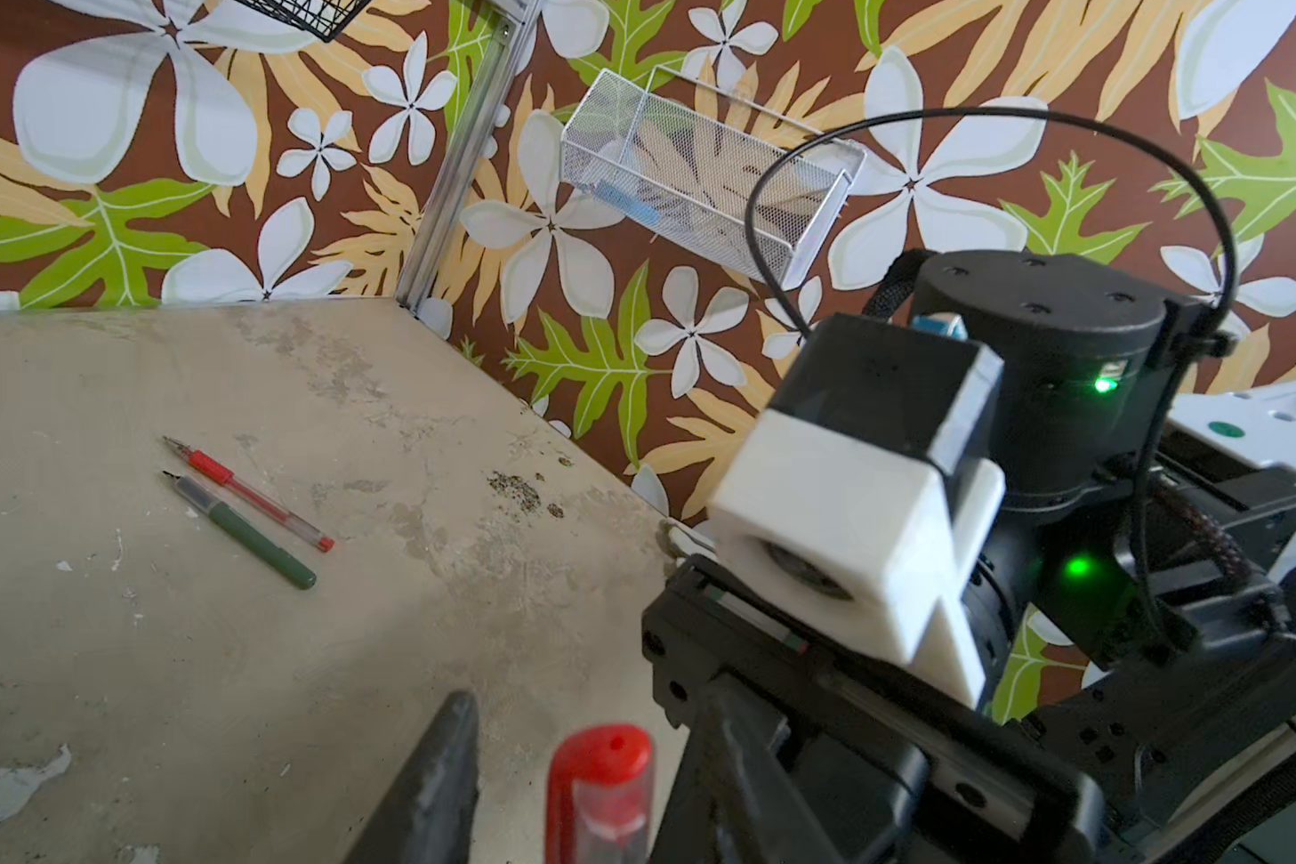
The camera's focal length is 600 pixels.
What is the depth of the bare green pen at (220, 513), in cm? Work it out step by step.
Actual size ≈ 12.5 cm
Edges: (167, 471), (313, 586)
Size in the image = sqrt((313 - 167)^2 + (586 - 471)^2) = 186 px
Depth = focal length * actual size / size in the image = 600 * 12.5 / 186 = 40.3 cm
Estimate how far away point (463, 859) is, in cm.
8.6
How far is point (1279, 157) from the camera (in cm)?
48.6
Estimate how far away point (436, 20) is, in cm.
67.1
